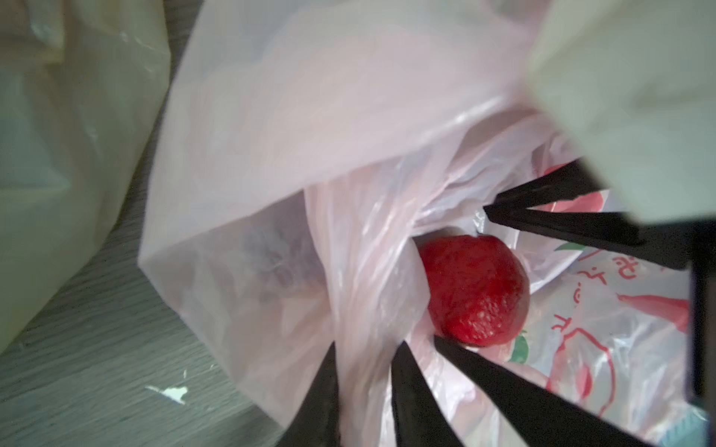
Query: How far are the red apple near (x=472, y=287) and the surface at (x=174, y=316) from each other (inches)? Just the number.
Result: 5.8
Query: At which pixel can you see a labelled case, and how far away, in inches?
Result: not in frame
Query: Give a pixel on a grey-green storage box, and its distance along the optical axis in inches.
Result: grey-green storage box not visible
Query: What's the depth of the surface at (x=179, y=48) in this frame (inches)? Just the number.
Result: 4.5
Query: What's the distance to the surface at (x=173, y=343) from the camera position (inches)? Just the number.
Result: 5.1
